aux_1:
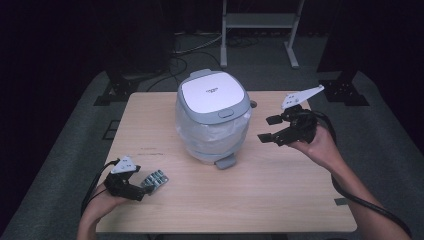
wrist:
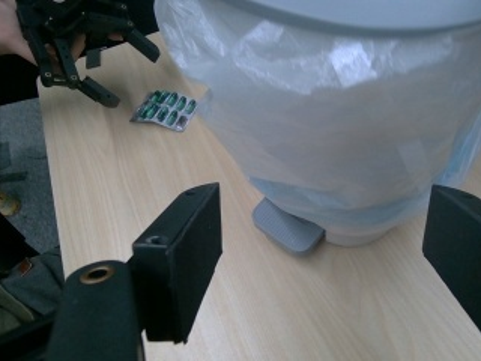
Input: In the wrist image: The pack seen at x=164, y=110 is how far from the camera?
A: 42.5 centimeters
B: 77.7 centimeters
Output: A
